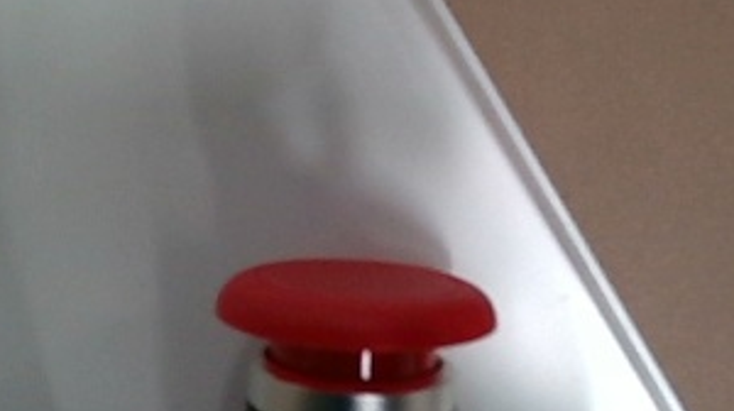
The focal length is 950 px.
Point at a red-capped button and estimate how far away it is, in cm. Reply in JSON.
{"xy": [338, 321], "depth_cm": 12.8}
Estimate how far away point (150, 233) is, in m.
0.155
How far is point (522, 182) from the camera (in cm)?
15.5
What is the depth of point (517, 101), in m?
0.175
